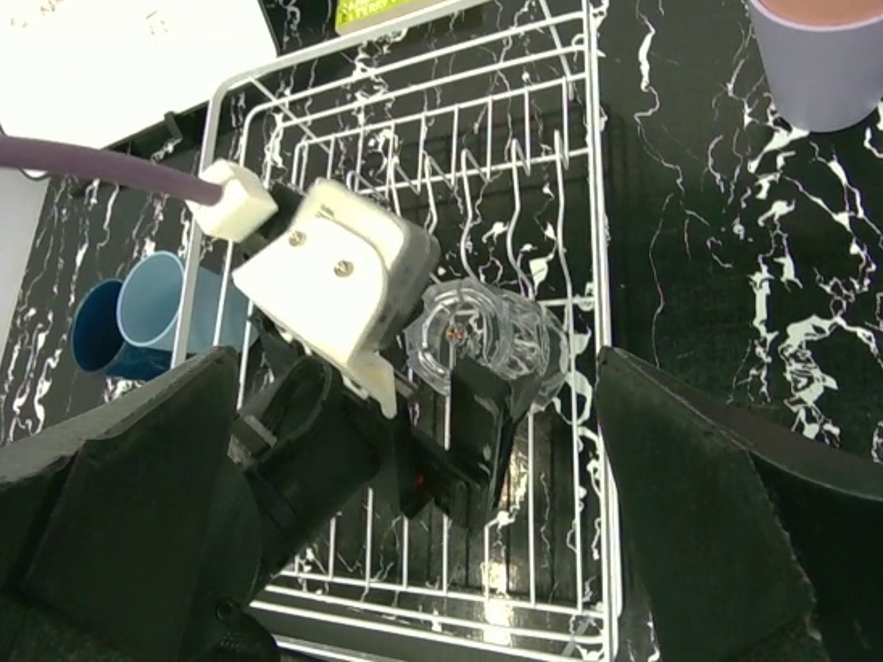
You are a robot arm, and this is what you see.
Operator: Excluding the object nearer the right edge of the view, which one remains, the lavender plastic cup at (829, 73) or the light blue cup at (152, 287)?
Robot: the light blue cup
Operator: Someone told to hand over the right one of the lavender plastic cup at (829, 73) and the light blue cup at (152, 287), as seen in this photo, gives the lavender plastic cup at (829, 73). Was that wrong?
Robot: no
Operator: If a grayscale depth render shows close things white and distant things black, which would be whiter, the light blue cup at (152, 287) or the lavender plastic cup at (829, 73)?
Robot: the lavender plastic cup
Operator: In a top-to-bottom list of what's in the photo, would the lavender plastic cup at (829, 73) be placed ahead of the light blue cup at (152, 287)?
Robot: yes
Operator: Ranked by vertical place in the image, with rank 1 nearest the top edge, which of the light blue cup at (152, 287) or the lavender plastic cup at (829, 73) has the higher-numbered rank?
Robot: the light blue cup
